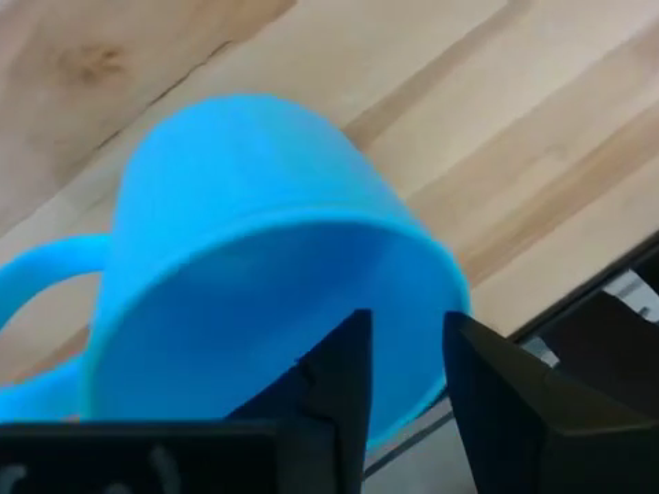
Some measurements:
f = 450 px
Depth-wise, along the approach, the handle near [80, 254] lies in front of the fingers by 0.05 m.
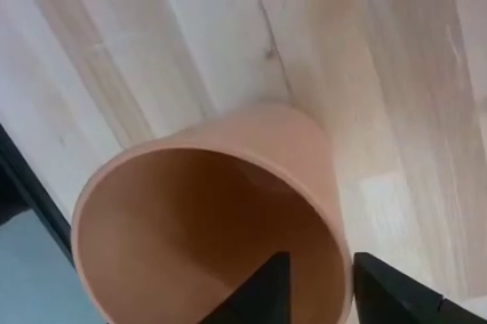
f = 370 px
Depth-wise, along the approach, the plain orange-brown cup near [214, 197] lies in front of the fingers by 0.08 m.
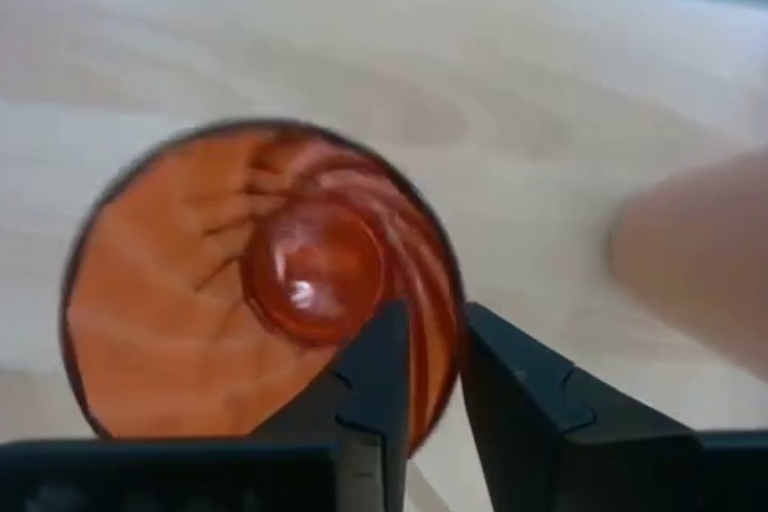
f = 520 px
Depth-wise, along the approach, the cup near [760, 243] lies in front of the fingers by 0.02 m.
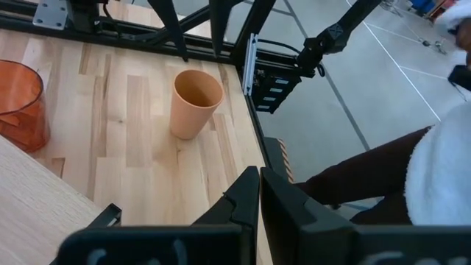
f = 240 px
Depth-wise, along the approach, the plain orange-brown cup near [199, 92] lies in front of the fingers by 0.36 m.
